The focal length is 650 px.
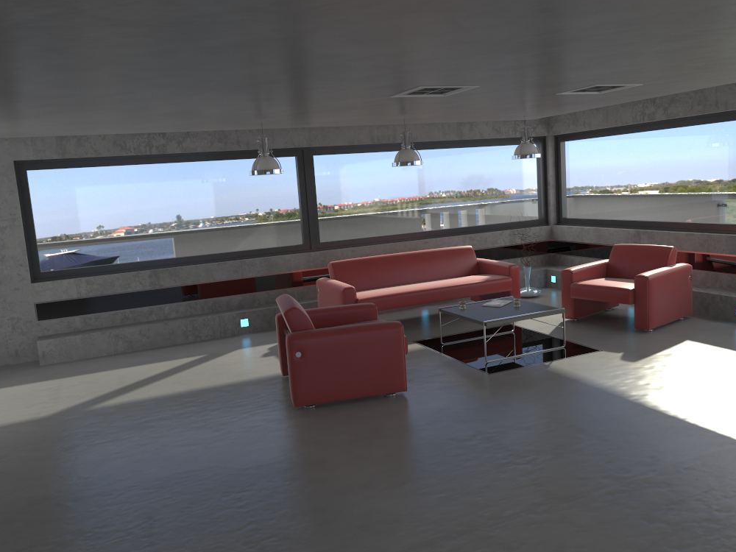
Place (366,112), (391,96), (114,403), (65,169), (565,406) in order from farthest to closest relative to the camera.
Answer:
(65,169)
(366,112)
(114,403)
(391,96)
(565,406)

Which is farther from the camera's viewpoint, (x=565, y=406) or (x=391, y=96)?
(x=391, y=96)

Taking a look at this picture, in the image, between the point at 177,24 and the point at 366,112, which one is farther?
the point at 366,112

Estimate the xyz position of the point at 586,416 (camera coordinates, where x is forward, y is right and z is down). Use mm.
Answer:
(5078, 1698, 1091)

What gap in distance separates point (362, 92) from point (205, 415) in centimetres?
307

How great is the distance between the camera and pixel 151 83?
13.8 ft

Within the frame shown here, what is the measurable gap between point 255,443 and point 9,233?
4851 mm

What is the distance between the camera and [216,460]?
4.74m

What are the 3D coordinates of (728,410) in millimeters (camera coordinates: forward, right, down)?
(4994, 2759, 1028)

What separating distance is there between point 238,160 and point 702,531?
725 cm

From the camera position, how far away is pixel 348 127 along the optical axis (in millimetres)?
9427

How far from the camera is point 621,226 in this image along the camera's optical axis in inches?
383

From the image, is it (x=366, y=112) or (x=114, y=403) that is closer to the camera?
(x=114, y=403)

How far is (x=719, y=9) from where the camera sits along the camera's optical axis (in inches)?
127

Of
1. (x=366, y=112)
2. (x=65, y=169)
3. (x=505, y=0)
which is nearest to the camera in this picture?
(x=505, y=0)

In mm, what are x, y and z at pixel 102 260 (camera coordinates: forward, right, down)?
(8467, -3439, -205)

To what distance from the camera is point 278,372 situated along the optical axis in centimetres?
687

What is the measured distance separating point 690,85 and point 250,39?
502 centimetres

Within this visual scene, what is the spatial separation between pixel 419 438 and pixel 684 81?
415 centimetres

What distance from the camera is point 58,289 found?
26.8ft

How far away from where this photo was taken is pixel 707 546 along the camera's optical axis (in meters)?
3.27

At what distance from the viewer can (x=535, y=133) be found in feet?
35.1

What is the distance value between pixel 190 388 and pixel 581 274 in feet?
15.9
